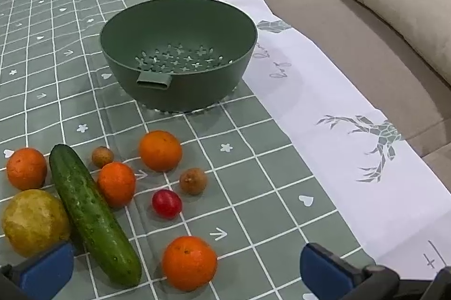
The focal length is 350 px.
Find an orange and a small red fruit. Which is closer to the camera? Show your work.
Orange: at (189, 262), depth ~ 26.8 cm
Small red fruit: at (166, 202), depth ~ 32.4 cm
Comparison: 26.8 < 32.4
Closer to the camera: orange
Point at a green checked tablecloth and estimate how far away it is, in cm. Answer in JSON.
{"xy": [28, 79], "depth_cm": 49.6}
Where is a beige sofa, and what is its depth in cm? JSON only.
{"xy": [334, 0], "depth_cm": 62.3}
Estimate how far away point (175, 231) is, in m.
0.326
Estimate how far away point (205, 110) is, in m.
0.429
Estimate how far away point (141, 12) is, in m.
0.467
